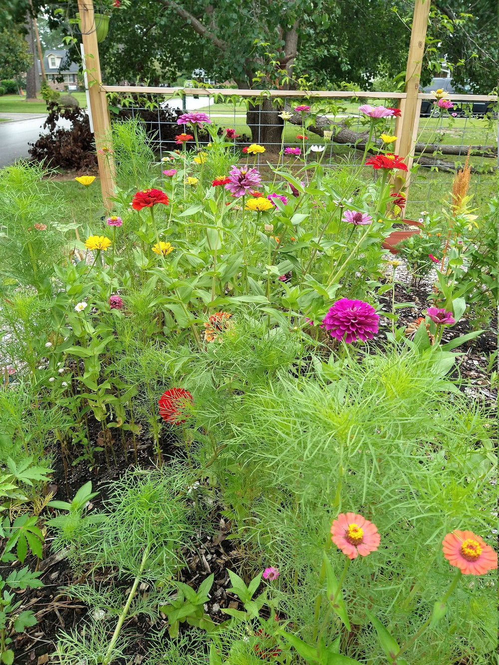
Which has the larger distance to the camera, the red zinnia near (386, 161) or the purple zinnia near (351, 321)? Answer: the red zinnia
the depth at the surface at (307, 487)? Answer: 1.10 metres
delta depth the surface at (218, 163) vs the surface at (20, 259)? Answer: 0.24 metres
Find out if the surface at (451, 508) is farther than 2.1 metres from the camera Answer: no
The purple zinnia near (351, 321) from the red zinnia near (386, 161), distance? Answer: 0.47 metres
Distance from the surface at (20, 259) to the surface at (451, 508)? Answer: 1.05 metres
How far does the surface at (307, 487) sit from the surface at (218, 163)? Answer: 0.98 metres
